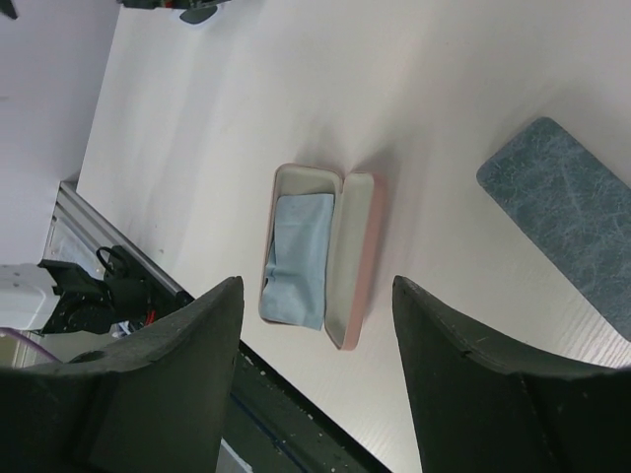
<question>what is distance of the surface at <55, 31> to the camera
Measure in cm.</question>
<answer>57.7</answer>
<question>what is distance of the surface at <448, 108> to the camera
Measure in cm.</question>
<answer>34.2</answer>
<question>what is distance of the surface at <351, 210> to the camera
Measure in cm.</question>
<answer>37.1</answer>
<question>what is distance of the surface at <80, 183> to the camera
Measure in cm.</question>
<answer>68.1</answer>
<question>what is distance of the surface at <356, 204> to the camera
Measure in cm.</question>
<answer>35.9</answer>
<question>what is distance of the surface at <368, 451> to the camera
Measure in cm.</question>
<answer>39.4</answer>
